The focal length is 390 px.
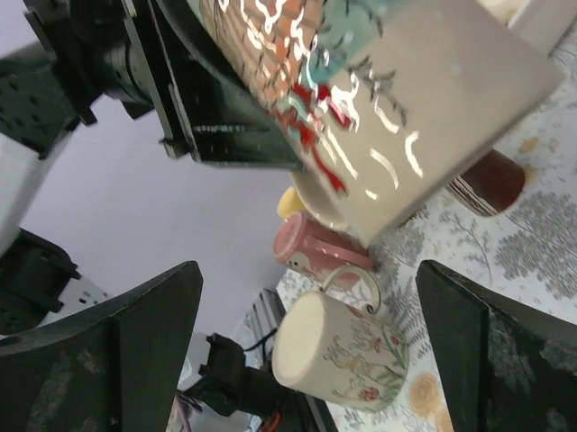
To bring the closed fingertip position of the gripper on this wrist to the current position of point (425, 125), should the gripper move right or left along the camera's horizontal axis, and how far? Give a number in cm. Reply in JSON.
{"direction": "right", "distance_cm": 3.4}

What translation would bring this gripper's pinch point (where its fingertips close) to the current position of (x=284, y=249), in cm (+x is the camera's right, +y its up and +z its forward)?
(-1.3, -2.6, 38.8)

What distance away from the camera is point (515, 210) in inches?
14.63

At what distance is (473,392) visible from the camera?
9.6 cm

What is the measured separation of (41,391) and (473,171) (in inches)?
14.90

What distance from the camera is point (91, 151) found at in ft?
2.406

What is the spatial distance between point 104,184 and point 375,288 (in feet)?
1.801

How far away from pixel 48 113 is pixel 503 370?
12.66 inches

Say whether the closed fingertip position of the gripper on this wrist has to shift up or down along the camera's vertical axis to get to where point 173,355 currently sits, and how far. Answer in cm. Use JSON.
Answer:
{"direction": "down", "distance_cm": 2.3}

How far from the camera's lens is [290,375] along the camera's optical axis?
381mm

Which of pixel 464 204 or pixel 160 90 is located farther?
pixel 464 204

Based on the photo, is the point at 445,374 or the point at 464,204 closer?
the point at 445,374

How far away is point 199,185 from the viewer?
2.596 feet

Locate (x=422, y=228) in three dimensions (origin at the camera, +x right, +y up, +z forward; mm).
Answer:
(171, -16, 488)

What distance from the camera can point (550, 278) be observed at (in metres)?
0.308

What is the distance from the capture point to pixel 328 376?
1.210 feet

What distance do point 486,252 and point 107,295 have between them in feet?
1.463

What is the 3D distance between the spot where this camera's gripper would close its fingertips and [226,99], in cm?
12.0

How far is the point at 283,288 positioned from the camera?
2.581 feet

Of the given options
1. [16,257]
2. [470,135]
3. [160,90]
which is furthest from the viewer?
[16,257]

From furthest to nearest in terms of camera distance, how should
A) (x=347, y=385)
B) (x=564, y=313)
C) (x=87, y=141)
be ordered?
(x=87, y=141), (x=347, y=385), (x=564, y=313)

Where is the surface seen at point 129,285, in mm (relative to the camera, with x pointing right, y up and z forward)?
(-326, -144, 816)

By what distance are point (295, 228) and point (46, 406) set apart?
1.564ft

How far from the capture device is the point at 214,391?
0.517 m

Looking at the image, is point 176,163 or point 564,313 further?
point 176,163

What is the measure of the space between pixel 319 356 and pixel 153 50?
0.285m

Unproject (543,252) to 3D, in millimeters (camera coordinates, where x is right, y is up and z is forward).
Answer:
(221, -32, 324)
